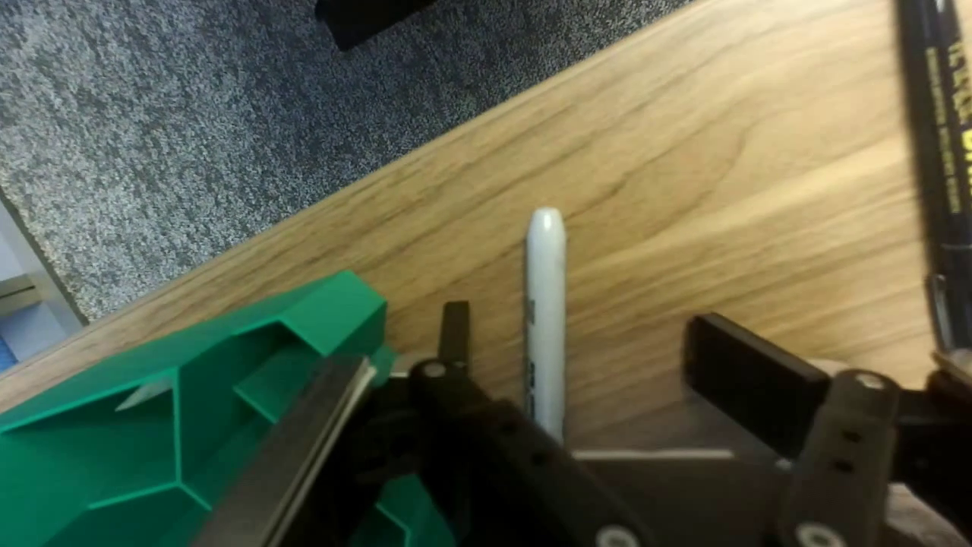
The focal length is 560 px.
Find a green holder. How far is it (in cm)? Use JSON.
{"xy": [116, 475], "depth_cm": 14.9}
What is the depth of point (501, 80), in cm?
88.3
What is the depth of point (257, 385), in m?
0.15
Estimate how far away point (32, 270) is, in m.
1.12
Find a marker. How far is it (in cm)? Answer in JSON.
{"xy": [544, 234], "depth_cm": 15.9}
